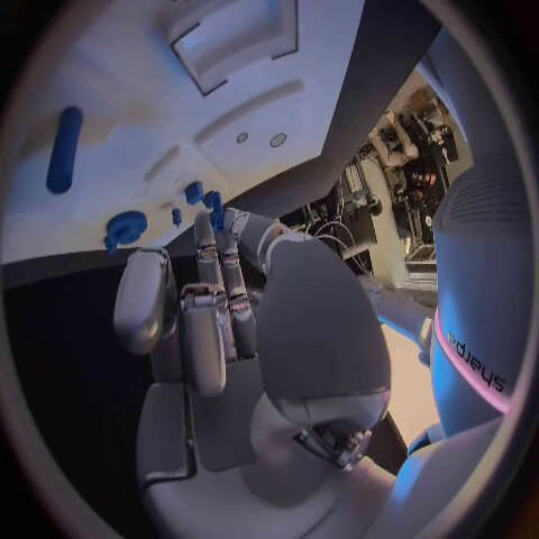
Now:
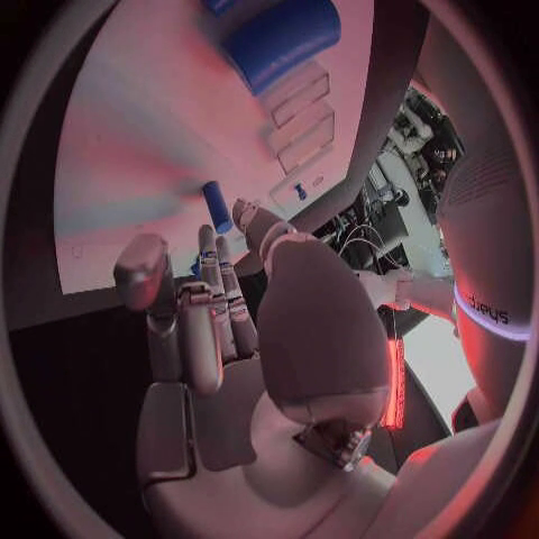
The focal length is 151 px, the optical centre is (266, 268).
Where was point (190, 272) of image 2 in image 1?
[105, 246]
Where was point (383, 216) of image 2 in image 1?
[355, 219]
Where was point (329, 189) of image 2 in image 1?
[298, 165]
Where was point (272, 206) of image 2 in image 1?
[207, 166]
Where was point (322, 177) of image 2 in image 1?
[288, 142]
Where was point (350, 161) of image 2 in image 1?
[331, 133]
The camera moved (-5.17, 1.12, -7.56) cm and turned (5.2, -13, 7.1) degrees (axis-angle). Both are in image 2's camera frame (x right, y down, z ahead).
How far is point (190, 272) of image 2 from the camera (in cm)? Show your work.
Same point in image 1: (105, 246)
Lens distortion: too large to triangulate
Estimated depth ≈ 27.3 cm
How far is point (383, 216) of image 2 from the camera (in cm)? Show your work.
Same point in image 1: (355, 219)
Lens distortion: too large to triangulate
Estimated depth ≈ 123.9 cm
